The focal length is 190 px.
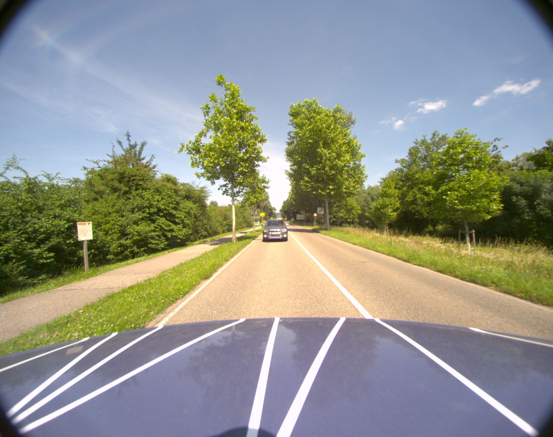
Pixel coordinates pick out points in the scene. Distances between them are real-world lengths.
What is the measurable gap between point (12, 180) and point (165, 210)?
248 inches

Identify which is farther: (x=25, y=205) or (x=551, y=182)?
(x=551, y=182)

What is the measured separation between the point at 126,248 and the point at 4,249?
4.09 m

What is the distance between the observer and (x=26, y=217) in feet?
19.8

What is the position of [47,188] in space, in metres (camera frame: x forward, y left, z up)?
(6.93, 8.23, 1.13)

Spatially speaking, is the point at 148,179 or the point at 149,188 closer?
the point at 149,188

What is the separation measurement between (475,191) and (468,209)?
96 cm

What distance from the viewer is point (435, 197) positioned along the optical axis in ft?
38.2

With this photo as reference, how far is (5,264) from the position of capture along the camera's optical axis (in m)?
5.40

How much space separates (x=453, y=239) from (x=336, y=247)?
2403cm

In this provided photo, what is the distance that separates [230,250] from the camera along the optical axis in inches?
414

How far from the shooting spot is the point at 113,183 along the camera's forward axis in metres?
10.9

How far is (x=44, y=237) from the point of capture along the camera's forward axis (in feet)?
19.9

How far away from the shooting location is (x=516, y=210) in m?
16.0

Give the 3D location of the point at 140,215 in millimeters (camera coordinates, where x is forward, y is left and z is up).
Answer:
(10823, 7645, 296)

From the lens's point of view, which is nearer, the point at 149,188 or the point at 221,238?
the point at 149,188

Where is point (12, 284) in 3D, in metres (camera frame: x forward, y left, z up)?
(5.50, 7.49, -1.80)

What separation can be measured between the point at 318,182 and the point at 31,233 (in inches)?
808

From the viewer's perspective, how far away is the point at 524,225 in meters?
16.6

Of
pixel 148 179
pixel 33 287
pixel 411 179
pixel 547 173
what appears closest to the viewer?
pixel 33 287

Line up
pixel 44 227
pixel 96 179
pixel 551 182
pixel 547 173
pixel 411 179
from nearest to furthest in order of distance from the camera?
1. pixel 44 227
2. pixel 96 179
3. pixel 551 182
4. pixel 547 173
5. pixel 411 179

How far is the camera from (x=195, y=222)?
18010 mm

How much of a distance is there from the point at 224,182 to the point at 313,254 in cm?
814
